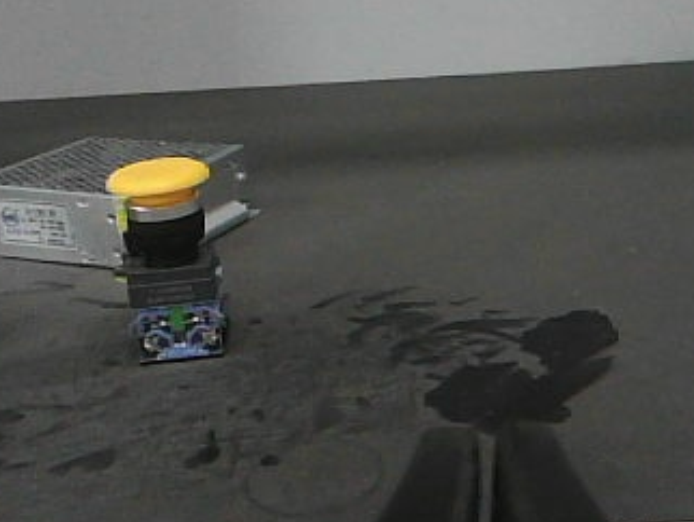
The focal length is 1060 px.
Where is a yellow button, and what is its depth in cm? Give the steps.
Position in the image: (167, 180)
Edge pixels: (106, 182), (203, 182)
Span in pixels = 203 - 106 = 97 px
True span ~ 3.6 cm
Depth = focal length * true span / span in pixels = 1060 * 3.6 / 97 = 39.3 cm
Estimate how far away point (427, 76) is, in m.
0.976
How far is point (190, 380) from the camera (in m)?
0.415
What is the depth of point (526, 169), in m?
0.670
